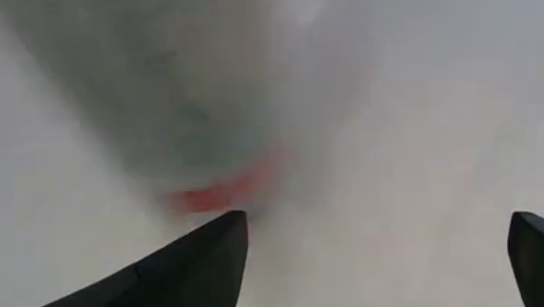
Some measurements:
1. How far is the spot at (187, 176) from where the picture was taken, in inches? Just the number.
7.4
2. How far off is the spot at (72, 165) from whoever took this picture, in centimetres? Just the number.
19.3
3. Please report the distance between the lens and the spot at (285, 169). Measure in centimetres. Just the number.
18.6
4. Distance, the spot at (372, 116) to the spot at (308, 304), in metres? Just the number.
0.087
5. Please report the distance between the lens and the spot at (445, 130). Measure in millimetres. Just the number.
190
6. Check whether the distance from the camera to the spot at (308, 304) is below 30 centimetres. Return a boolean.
true
